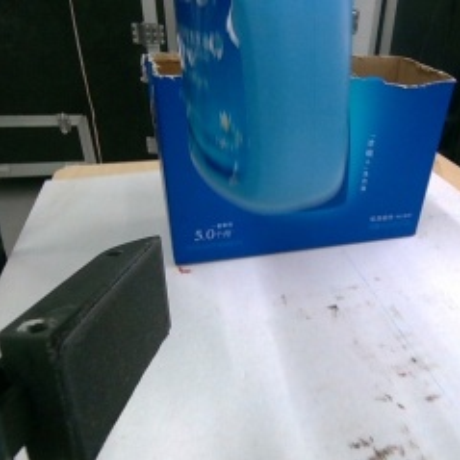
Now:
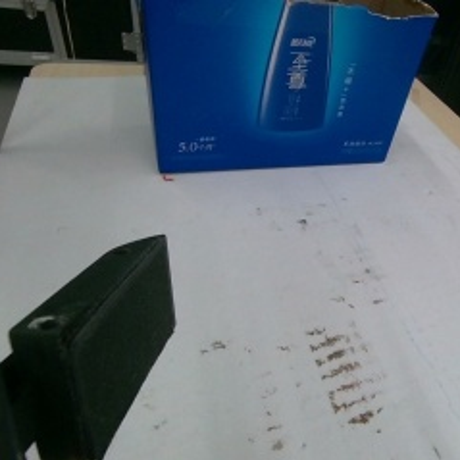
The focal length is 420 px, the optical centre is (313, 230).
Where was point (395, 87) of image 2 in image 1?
[419, 156]
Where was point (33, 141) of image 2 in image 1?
[47, 241]
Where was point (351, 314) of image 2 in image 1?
[402, 417]
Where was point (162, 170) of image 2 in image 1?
[178, 261]
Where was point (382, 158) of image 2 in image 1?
[412, 231]
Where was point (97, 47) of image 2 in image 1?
[123, 151]
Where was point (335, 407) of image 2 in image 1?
out of view
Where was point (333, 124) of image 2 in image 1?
[357, 199]
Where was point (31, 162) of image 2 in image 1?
[42, 263]
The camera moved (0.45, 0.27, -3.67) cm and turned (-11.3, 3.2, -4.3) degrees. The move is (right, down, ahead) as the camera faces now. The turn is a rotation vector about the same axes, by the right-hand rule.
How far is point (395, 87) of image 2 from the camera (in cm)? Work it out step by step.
In image 1: (419, 156)
Lens distortion: small
Without the rotation = (419, 156) rotated by (11.3, -3.2, 4.3) degrees = (408, 76)
Parallax in x = 408 - 395 = 13 px
Pixels from centre = 408 - 313 = 95 px
Depth = (focal length × move right - pixels from centre × move ahead) / parallax = (420 × 0.45 - 95 × (-3.67)) / 13 = (189 - (-348.65)) / 13 = 537.65 / 13 = 41.4 cm
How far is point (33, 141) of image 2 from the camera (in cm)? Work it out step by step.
In image 1: (47, 241)
Lens distortion: small
Without the rotation = (47, 241) rotated by (11.3, -3.2, 4.3) degrees = (10, 134)
Parallax in x = 10 - 33 = -23 px
Pixels from centre = 10 - 313 = -303 px
Depth = (focal length × move right - pixels from centre × move ahead) / parallax = (420 × 0.45 - (-303) × (-3.67)) / (-23) = (189 - 1112.01) / (-23) = -923.01 / (-23) = 40.1 cm
